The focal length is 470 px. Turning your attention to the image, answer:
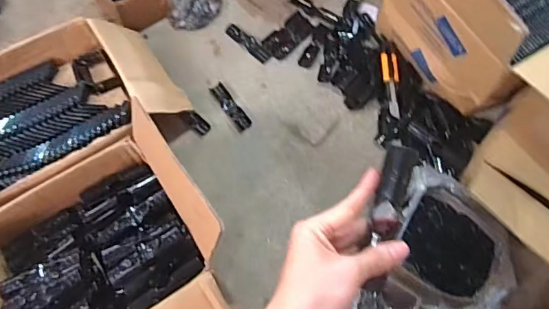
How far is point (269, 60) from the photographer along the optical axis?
1077 mm

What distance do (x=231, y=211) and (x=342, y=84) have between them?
370mm

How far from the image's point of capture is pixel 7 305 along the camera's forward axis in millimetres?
733

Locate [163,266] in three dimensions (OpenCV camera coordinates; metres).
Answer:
(-0.175, 0.178, 0.747)

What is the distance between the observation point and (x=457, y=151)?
951 mm

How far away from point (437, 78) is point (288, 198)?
1.265 feet

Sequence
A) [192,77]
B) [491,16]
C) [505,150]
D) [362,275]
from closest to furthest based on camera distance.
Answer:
[362,275] → [491,16] → [505,150] → [192,77]

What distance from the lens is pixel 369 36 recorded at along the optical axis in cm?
107.8

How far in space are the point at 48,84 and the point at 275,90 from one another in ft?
1.581

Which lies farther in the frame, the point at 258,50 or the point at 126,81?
the point at 258,50

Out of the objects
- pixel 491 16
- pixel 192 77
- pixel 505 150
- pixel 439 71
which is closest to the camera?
pixel 491 16

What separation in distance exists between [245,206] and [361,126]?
30.1 centimetres

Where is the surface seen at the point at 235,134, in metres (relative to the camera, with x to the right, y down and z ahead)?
(-0.083, -0.043, 1.001)

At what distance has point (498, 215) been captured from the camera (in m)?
0.707

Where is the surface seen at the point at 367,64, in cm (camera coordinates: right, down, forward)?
(20.4, -19.7, 102.6)

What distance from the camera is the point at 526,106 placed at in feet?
2.729

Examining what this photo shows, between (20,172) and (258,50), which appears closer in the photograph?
(20,172)

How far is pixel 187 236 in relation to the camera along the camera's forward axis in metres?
0.769

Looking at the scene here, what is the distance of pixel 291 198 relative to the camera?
3.094ft

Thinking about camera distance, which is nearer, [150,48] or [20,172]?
[20,172]

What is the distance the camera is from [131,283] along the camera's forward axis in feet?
2.415

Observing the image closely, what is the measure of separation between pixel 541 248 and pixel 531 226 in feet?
0.122

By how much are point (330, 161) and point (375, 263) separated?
1.955 ft
